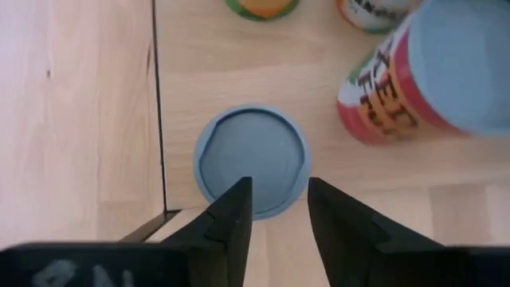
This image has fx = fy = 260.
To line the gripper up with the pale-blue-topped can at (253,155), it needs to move 11 millimeters to the left.
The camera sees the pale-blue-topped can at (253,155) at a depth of 148 millimeters.
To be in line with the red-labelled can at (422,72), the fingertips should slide 55 millimeters to the right.
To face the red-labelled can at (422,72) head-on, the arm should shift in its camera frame up.
